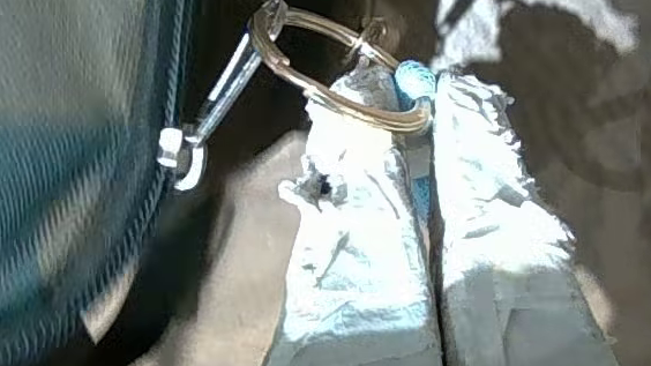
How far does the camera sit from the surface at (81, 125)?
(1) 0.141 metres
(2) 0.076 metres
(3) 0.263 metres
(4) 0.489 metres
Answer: (1)
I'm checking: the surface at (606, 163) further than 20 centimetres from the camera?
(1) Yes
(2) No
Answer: (1)
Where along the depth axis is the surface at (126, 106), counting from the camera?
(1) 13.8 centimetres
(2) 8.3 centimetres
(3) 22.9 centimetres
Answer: (1)
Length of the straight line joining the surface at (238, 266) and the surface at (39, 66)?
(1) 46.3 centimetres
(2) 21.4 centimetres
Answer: (2)
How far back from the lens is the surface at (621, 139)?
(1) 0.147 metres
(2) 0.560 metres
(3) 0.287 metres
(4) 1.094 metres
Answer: (3)
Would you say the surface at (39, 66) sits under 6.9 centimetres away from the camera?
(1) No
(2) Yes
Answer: (1)
